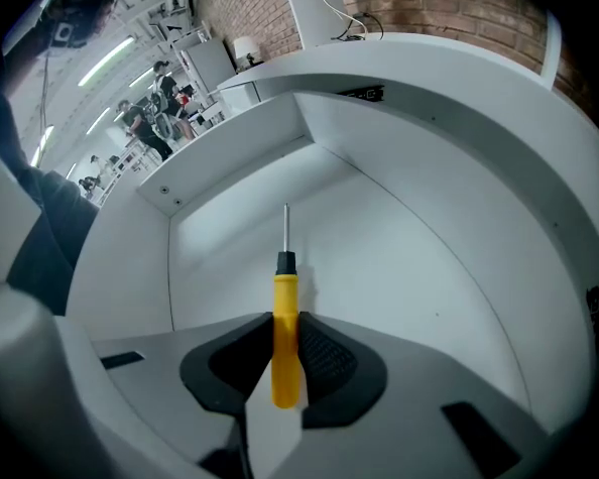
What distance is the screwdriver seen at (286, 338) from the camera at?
Maybe 10.0 cm.
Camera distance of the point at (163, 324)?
The point at (163, 324) sits about 12.4 cm away.
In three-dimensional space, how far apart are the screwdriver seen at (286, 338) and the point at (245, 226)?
Looks like 13.0 cm.
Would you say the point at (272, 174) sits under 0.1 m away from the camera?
No.
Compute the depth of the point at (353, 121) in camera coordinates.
It's roughly 13.3 cm from the lens.
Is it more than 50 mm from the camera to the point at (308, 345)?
Yes.
